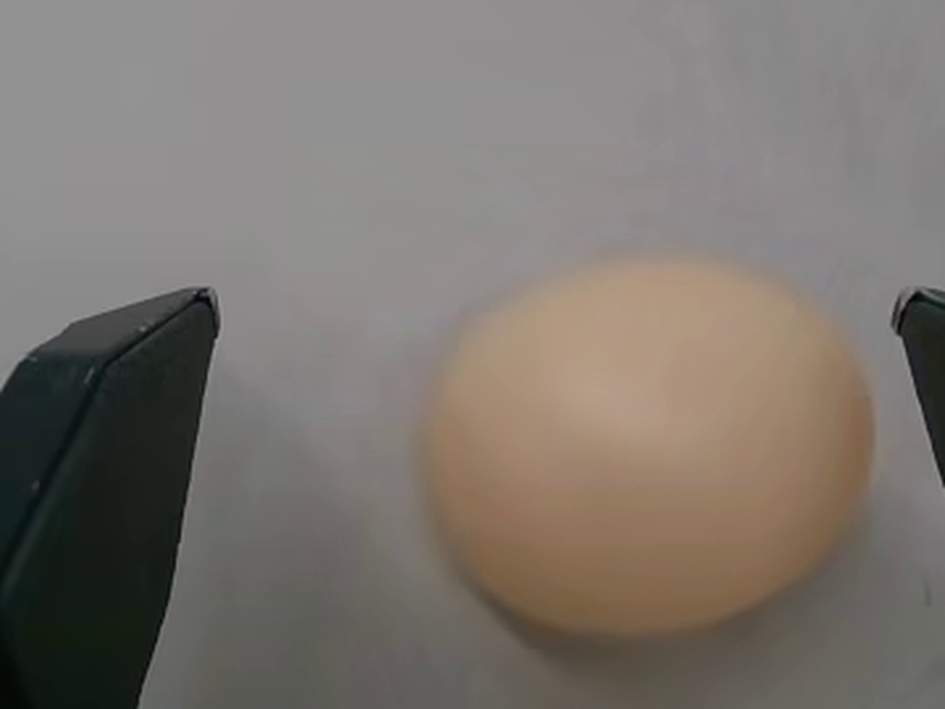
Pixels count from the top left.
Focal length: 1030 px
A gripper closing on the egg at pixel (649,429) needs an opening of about 4.5 cm.
